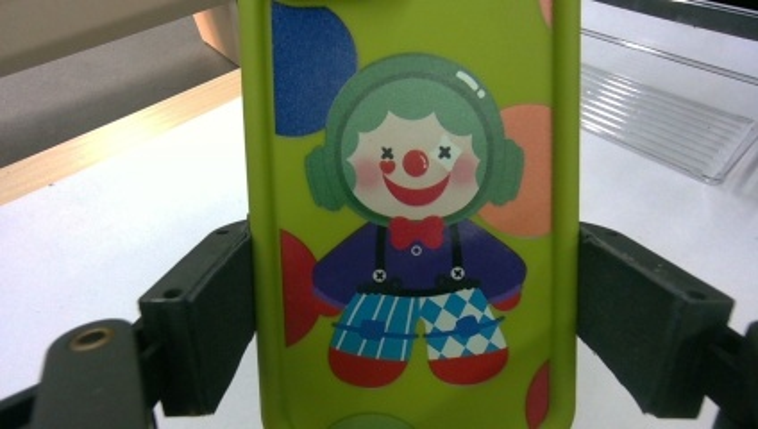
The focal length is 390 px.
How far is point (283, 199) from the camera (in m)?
0.08
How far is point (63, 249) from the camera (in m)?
0.27
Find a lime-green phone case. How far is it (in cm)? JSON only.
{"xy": [412, 93], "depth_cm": 7.6}
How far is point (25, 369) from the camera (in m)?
0.21
